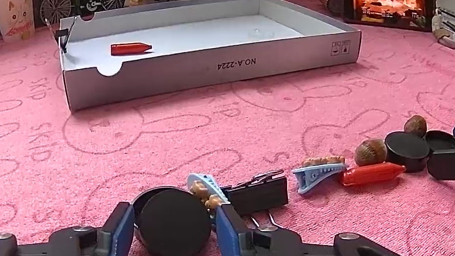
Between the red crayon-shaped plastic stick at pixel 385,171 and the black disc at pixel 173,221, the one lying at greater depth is the red crayon-shaped plastic stick.
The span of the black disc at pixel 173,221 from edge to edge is 3 cm.
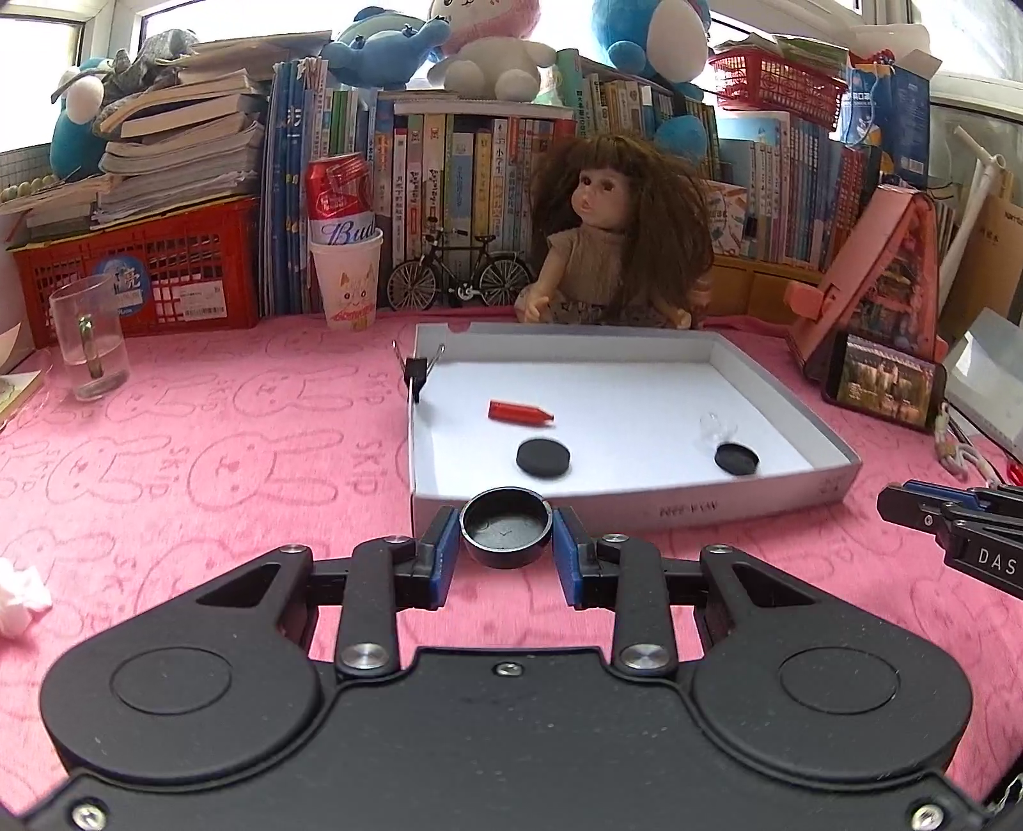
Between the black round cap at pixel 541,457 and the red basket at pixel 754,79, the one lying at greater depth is the red basket.
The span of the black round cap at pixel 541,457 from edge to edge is 3 cm.
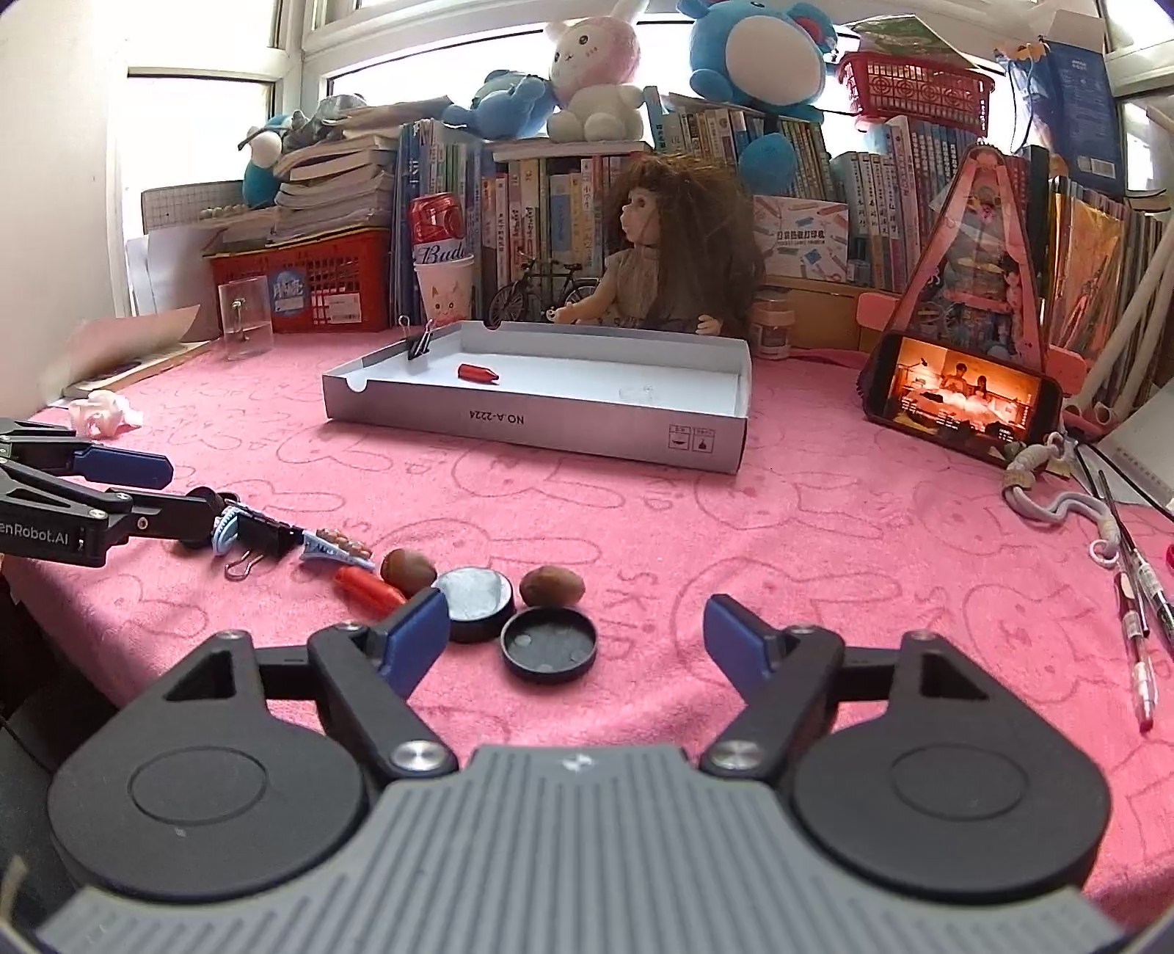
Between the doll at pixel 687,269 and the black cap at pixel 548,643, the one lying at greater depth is the doll.
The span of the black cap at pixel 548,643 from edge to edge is 3 cm.
